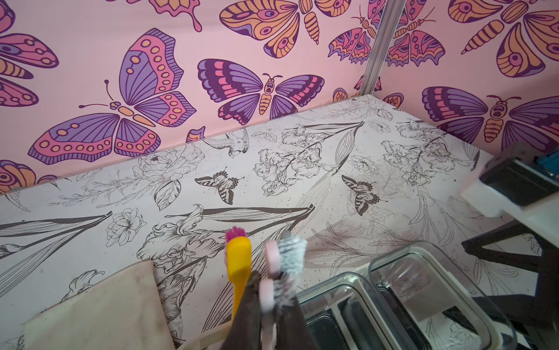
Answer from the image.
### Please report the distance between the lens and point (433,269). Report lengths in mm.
187 mm

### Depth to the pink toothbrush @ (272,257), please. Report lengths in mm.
86 mm

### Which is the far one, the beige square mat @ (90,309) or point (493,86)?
Point (493,86)

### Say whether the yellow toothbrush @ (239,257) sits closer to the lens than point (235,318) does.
No

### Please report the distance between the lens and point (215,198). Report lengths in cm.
35.2 cm

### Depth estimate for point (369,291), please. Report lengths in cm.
16.2 cm

